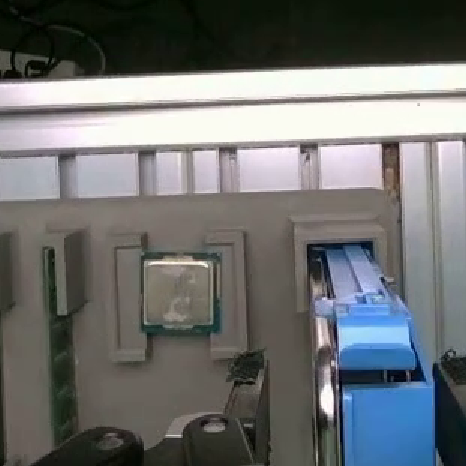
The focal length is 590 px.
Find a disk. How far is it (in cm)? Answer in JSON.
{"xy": [378, 429], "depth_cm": 13.2}
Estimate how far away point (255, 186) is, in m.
0.29
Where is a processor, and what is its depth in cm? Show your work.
Position in the image: (182, 294)
Endpoints: (141, 292), (219, 292)
Size in the image = 219 - 141 = 78 px
Real size ~ 3.6 cm
Distance = focal length * real size / size in the image = 590 * 3.6 / 78 = 27.2 cm
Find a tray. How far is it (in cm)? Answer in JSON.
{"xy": [271, 210], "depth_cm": 28.4}
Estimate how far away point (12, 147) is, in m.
0.29
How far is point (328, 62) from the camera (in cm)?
111.8
